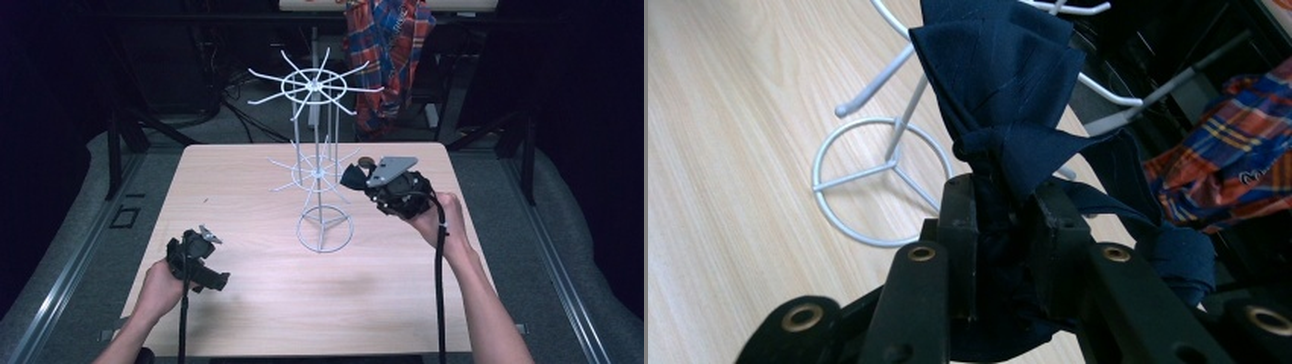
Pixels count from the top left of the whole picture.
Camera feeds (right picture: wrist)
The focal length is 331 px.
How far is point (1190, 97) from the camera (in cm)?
143.9
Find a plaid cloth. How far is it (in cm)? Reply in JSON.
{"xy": [1231, 166], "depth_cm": 77.1}
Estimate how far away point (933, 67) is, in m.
0.095
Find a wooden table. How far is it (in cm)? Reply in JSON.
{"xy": [723, 152], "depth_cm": 27.4}
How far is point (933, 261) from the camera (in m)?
0.069
